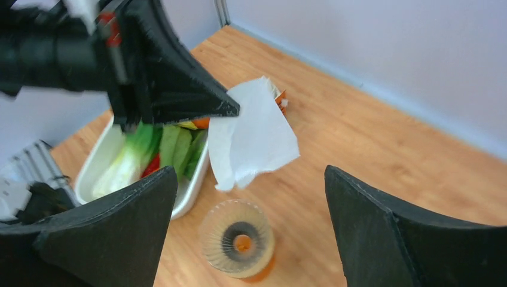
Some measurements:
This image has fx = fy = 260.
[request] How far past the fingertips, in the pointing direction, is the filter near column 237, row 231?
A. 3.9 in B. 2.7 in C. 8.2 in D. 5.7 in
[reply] B
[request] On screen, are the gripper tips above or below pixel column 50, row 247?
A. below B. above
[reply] B
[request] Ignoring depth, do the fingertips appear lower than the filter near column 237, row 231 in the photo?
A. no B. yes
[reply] A
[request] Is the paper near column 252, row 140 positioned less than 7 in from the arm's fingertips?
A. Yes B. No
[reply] A
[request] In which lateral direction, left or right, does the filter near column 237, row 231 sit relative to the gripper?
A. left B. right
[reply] A
